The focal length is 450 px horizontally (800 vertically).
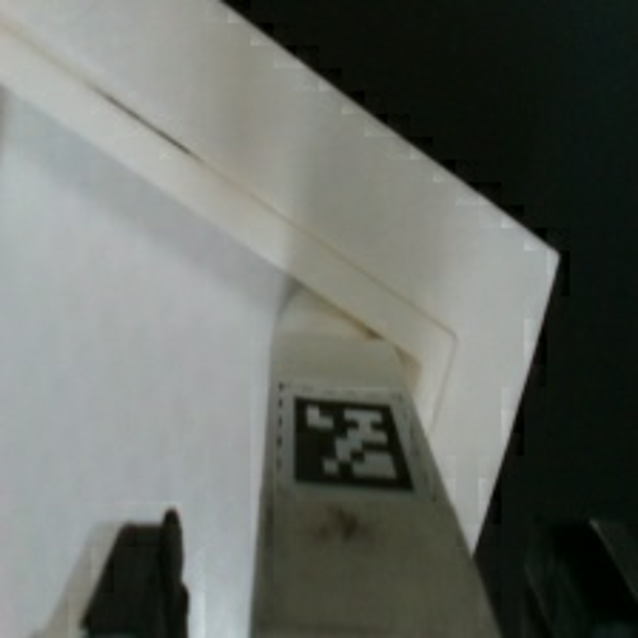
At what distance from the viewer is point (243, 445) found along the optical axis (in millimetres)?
142

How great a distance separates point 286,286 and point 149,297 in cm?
4.0

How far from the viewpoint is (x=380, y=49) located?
0.129m

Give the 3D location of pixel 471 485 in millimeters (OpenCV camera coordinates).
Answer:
(40, 26, 121)

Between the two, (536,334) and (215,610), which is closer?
(536,334)

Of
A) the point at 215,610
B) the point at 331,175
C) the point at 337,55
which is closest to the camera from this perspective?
the point at 331,175

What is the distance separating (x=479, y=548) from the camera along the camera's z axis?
0.515 ft

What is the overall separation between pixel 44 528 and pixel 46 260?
0.049 m

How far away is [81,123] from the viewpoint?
100 mm

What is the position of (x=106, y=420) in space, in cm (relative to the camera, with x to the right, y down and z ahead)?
(-6.6, 1.8, 13.8)

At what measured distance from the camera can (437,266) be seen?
11.1 centimetres

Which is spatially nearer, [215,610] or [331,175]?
[331,175]

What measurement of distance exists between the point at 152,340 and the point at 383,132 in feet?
0.253

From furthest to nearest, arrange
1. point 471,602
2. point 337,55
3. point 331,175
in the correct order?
point 337,55
point 331,175
point 471,602

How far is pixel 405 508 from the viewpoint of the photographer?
0.062 metres

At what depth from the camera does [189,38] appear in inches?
3.88

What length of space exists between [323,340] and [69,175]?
0.077 meters

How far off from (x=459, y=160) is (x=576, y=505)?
0.268 feet

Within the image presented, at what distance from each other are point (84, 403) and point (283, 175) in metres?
0.078

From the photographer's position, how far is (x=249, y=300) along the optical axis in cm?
13.5

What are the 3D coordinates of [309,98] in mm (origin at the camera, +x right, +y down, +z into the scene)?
(-3, -28, 102)

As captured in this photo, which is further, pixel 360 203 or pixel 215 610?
pixel 215 610

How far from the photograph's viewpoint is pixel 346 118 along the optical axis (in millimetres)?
103
